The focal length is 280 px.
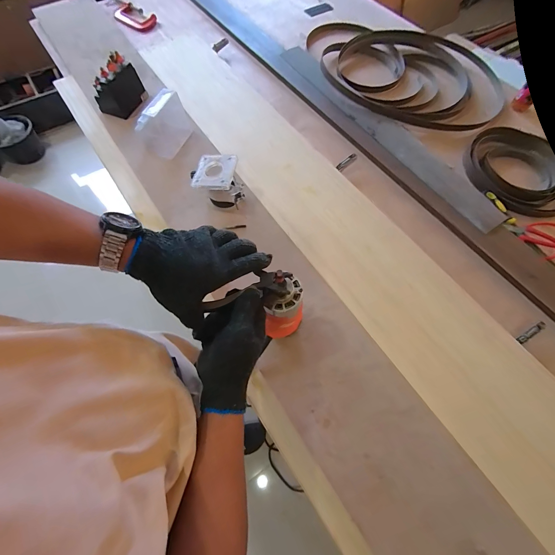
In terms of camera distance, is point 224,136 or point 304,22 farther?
point 304,22

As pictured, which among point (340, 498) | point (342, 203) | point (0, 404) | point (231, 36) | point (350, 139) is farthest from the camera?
point (231, 36)

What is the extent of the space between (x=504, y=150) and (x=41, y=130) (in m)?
2.51

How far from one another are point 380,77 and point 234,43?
536mm

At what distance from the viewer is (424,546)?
436mm

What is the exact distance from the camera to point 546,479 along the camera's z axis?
1.685ft

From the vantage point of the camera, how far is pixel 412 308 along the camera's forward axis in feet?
1.88

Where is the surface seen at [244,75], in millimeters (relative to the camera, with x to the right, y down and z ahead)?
(-109, -659, 917)

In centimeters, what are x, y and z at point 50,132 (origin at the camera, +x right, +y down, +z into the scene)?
(-151.7, -97.1, 187.8)

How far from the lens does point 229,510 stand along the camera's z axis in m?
0.29

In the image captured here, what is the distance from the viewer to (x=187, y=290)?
0.35 m

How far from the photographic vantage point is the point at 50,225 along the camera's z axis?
10.83 inches

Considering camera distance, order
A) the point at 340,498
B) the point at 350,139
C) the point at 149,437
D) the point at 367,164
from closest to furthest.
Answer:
the point at 149,437
the point at 340,498
the point at 367,164
the point at 350,139

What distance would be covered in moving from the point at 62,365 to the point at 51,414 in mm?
40

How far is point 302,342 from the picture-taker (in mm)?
549

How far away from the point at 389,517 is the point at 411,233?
59.7 cm

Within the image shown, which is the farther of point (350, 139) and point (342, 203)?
point (350, 139)

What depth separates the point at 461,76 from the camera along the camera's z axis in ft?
3.02

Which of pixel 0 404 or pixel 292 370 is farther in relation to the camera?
pixel 292 370

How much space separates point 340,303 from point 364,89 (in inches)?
30.27

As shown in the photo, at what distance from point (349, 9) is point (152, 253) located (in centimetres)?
150.1

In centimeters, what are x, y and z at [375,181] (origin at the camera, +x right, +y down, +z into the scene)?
(26.1, -25.5, 74.8)

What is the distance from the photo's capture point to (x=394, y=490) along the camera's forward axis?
1.498 feet
